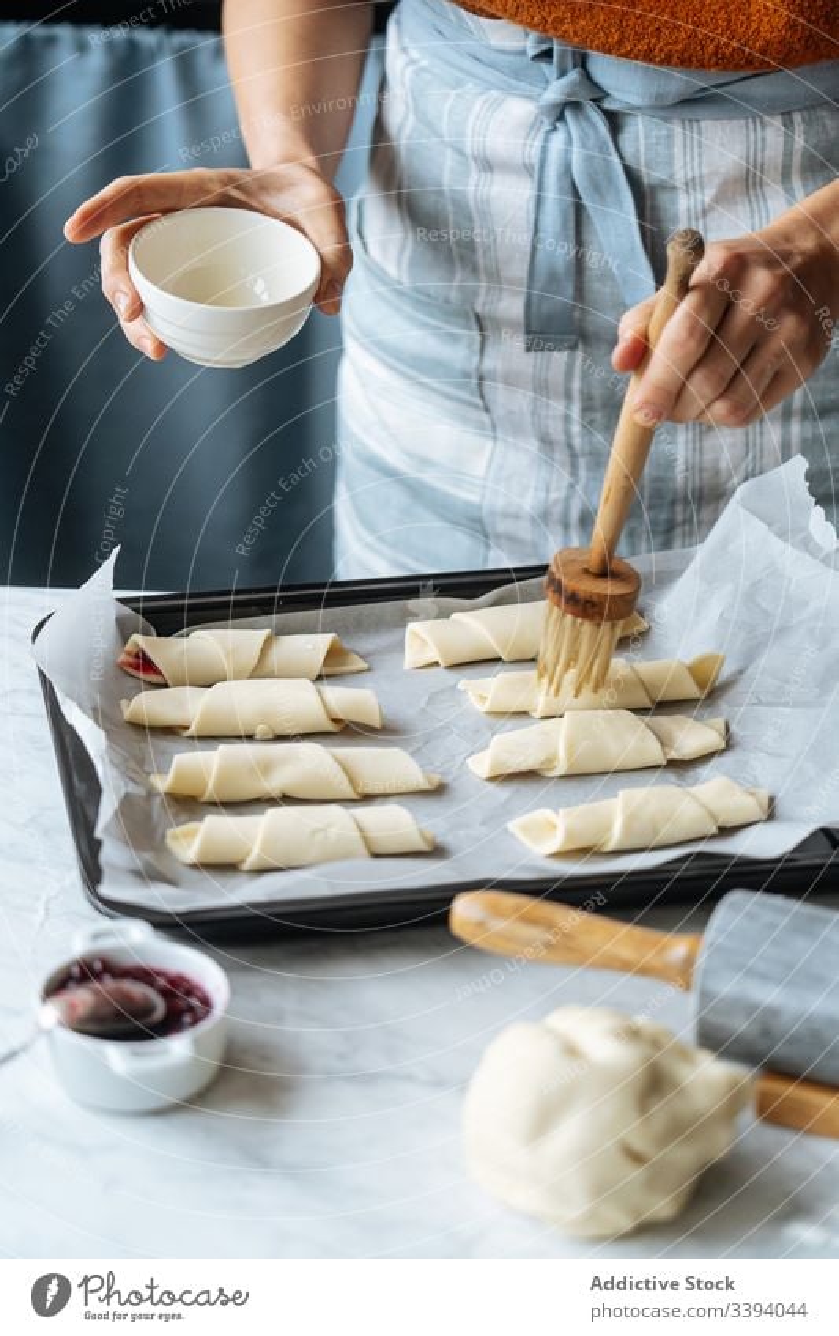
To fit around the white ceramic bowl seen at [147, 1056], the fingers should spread 7.0cm.
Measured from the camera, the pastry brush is 111.1cm away.
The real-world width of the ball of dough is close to 10.0cm.
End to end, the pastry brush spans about 22.1cm.
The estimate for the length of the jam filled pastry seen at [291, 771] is 12.7cm.
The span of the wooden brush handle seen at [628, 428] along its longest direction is 15.8cm.
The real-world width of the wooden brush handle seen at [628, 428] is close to 1.7cm.
